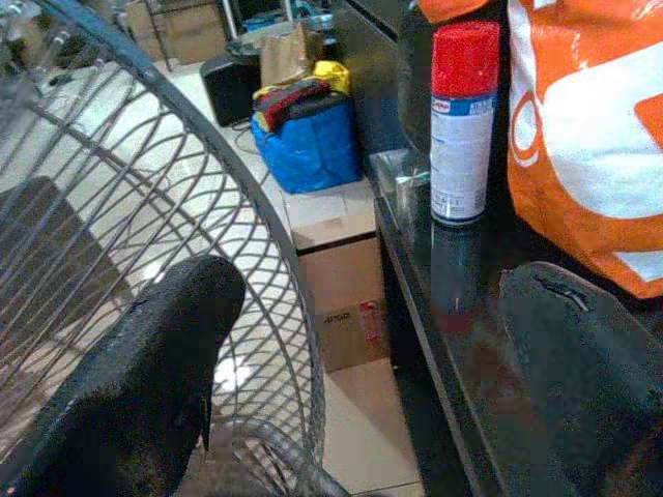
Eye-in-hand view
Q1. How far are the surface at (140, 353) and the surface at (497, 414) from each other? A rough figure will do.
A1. 32 centimeters

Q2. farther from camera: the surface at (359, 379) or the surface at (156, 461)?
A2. The surface at (359, 379)

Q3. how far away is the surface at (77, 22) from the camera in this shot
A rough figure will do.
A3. 13 centimeters

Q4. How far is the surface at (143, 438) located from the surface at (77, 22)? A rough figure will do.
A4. 13 centimeters

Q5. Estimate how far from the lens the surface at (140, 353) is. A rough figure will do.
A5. 6 centimeters

